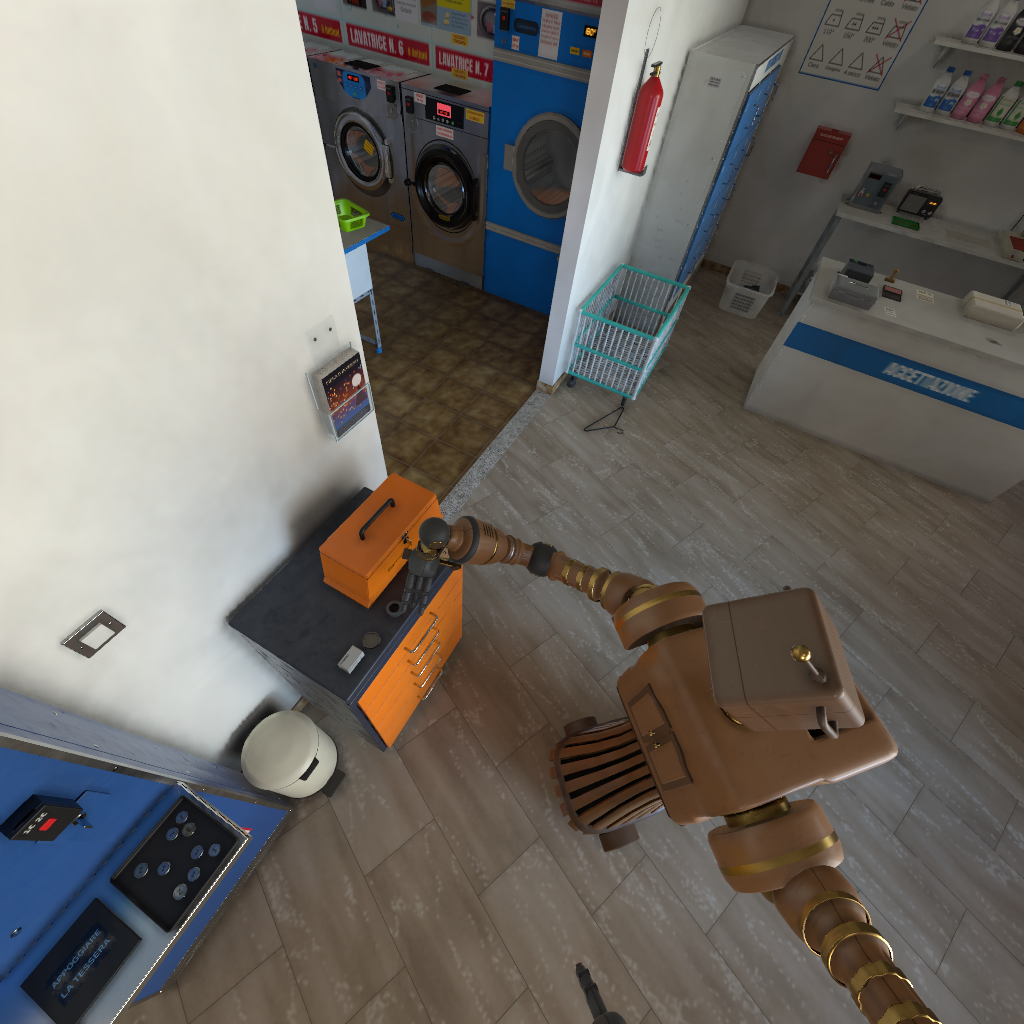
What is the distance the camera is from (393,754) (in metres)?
1.95

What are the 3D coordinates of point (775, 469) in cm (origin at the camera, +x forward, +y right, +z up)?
(316.9, 180.8, 29.2)

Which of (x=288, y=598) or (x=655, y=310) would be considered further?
(x=655, y=310)

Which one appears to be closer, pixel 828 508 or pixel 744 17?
pixel 828 508

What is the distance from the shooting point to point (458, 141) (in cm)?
339.5

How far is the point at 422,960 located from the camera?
1.59m

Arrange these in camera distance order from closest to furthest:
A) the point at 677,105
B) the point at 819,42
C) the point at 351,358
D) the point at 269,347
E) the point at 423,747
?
the point at 269,347
the point at 351,358
the point at 423,747
the point at 677,105
the point at 819,42

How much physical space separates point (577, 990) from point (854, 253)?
558.5 cm

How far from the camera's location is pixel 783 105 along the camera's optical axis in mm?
3779

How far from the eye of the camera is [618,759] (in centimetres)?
162.9

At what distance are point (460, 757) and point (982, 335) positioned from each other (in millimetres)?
3692

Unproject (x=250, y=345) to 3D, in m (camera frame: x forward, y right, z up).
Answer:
(1.008, -0.571, 0.363)

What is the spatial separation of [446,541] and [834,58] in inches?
195.06

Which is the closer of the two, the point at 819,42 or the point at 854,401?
the point at 854,401

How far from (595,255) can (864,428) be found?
220.6 centimetres

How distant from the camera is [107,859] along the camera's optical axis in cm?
95.2

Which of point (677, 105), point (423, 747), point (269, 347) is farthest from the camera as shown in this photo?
point (677, 105)

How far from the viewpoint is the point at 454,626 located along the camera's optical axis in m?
1.96

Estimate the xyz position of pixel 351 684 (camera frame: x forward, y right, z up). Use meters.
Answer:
(1.242, -0.432, -0.464)

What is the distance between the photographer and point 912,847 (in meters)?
1.92

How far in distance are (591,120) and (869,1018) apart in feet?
9.61

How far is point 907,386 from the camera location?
290.6 centimetres

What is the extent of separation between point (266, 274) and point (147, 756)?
3.648 ft
